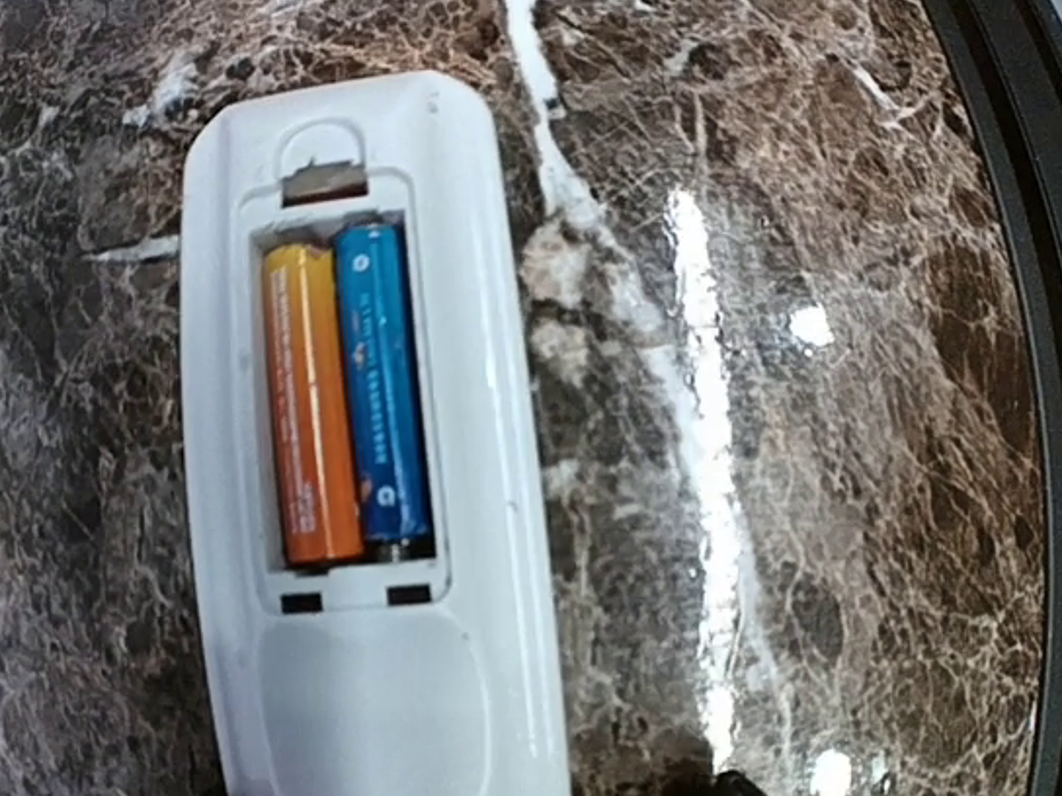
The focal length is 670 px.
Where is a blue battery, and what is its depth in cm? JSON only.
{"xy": [373, 303], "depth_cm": 8.4}
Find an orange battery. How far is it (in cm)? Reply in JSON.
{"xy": [317, 494], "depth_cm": 8.2}
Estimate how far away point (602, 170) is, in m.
0.10
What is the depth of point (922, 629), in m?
0.10
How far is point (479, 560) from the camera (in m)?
0.08
